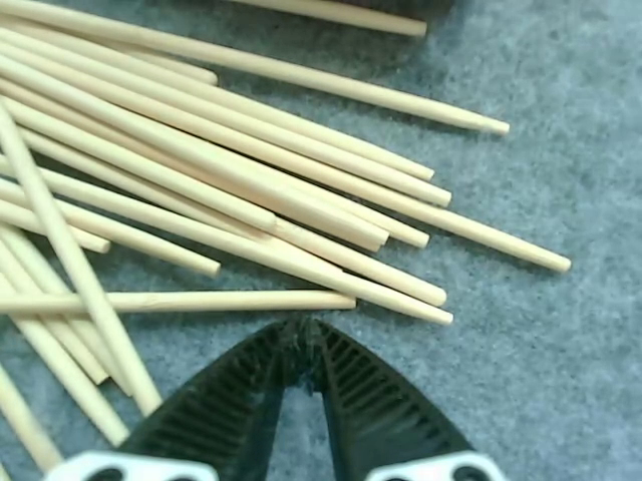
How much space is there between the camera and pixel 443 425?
0.278 ft

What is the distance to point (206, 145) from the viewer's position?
0.443 feet

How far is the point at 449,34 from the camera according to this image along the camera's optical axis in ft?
0.496

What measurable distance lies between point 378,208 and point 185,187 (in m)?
0.057

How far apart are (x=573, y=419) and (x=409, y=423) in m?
0.077

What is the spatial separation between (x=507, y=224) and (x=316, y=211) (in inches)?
2.39

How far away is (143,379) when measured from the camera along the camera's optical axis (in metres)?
0.119

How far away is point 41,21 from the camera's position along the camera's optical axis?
5.43 inches

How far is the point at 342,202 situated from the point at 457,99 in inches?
2.07

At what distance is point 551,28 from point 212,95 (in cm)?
11.5

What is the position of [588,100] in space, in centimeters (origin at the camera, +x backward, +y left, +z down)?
(-15.0, -8.4, -4.6)

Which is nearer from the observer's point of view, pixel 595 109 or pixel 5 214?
pixel 5 214

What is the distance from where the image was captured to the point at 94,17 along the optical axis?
0.138m

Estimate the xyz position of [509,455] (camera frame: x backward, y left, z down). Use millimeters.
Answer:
(-133, -51, 63)

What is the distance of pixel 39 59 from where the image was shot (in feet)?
0.445

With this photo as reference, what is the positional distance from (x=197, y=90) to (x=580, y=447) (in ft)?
0.515

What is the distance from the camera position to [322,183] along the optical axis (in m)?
0.139

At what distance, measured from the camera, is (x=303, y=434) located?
5.15 inches

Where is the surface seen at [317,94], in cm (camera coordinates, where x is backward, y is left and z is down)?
(-14.6, 0.5, -4.7)

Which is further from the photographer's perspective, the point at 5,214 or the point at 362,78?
the point at 362,78
